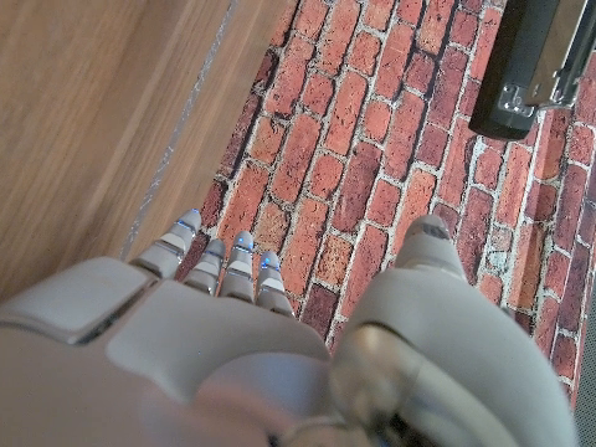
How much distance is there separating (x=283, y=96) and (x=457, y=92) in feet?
1.298

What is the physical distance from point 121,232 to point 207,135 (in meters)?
0.199

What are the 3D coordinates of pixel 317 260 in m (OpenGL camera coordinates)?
(0.034, -0.068, -0.551)

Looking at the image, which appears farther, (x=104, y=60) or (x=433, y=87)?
(x=433, y=87)

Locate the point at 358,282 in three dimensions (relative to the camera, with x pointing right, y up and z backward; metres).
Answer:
(0.115, -0.109, -0.563)

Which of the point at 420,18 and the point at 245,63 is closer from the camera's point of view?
the point at 245,63

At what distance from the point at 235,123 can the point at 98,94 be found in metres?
0.400

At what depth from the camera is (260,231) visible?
534 millimetres

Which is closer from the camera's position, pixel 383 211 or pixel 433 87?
pixel 383 211

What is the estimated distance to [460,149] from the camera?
658 millimetres

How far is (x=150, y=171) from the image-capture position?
0.803 ft

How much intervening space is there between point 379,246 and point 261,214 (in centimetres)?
24.7

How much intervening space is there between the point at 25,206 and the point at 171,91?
0.150m

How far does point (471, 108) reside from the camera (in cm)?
67.9

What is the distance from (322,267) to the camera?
0.551 m

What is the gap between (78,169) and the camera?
149mm

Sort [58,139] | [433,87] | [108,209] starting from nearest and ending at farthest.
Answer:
1. [58,139]
2. [108,209]
3. [433,87]

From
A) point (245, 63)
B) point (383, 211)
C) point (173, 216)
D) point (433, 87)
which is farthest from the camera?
point (433, 87)

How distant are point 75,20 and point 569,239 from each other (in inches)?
34.93

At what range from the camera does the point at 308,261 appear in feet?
1.795

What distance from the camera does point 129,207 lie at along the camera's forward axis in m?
0.228

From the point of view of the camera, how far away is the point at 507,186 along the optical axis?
0.671 m

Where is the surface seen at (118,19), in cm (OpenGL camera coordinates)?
(-9.7, 10.2, -14.2)
